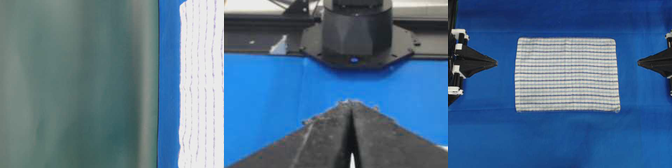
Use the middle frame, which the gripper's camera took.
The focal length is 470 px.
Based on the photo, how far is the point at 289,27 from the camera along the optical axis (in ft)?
3.275

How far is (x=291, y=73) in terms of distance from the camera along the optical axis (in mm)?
772

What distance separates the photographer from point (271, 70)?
783 millimetres

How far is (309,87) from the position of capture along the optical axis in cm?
73.1

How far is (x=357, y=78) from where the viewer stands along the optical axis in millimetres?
754

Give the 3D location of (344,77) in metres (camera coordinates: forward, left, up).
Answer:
(0.759, -0.013, 0.011)

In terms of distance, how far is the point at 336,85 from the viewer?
73.4 centimetres

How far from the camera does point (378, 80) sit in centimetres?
74.8

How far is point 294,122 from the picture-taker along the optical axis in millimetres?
649

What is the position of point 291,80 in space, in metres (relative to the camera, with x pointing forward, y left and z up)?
(0.750, 0.072, 0.005)

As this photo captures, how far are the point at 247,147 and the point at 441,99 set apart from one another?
29.3 cm

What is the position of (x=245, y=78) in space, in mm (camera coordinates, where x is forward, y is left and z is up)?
(763, 147, 10)

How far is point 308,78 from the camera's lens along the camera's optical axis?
2.481 feet

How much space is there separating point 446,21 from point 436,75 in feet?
0.809

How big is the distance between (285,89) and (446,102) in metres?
0.244
